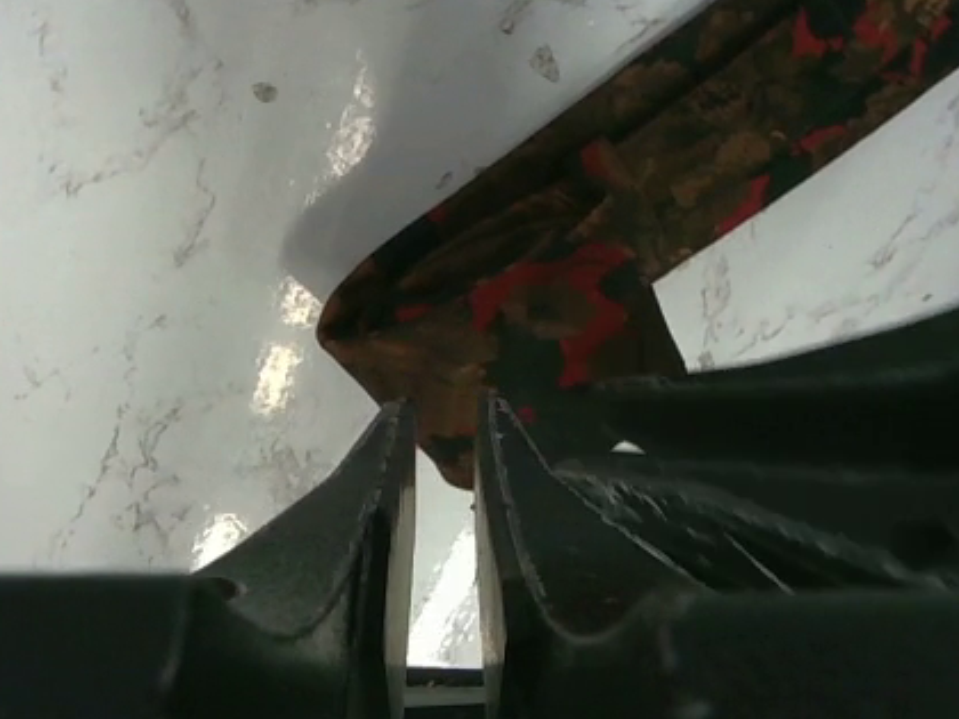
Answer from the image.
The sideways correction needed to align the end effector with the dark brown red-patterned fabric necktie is 16 mm to the right.
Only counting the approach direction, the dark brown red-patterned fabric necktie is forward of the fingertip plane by 53 mm.
